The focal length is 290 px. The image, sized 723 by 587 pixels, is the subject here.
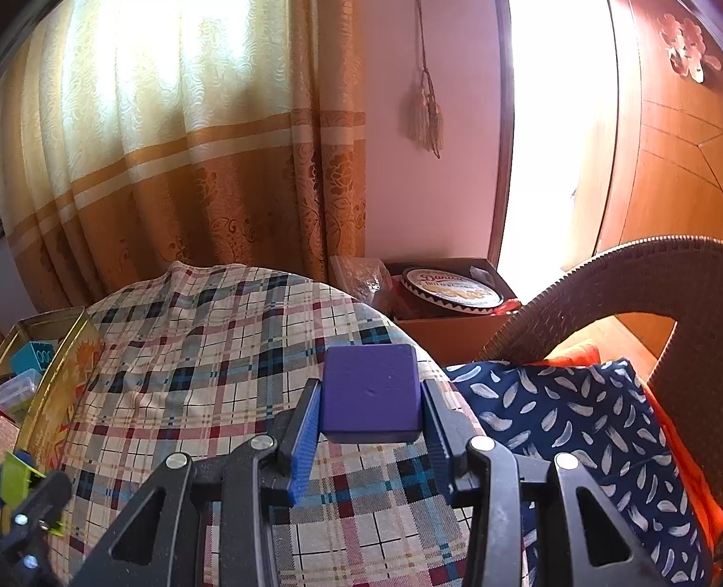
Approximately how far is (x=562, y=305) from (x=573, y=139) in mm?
1249

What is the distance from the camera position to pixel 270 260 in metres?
0.65

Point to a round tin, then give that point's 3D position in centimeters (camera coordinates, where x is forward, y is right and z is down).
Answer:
(452, 288), at (69.2, 22.2, -1.4)

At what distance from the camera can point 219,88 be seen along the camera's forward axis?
0.42 meters

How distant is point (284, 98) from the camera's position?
43.9 cm

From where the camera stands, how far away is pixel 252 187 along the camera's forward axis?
56.0 centimetres

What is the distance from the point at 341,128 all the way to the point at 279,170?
149mm

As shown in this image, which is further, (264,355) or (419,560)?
(264,355)

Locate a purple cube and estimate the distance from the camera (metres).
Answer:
[370, 392], 0.107 metres

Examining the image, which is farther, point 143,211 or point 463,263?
point 463,263

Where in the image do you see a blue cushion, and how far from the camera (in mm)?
[580,435], 189 mm

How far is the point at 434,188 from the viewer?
0.77 meters

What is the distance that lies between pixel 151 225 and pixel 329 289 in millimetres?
474

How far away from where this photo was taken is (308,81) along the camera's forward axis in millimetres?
416

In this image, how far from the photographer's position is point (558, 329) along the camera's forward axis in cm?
29.6

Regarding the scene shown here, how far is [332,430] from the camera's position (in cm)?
9.8

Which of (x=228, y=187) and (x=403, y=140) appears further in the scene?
(x=403, y=140)

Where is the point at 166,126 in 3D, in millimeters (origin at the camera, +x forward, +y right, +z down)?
(438, -409, -358)

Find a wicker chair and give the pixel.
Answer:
[653, 297]

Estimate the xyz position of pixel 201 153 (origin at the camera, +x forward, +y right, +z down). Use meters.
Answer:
(0.441, -0.297, -0.263)

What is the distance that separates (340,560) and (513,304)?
0.62 metres
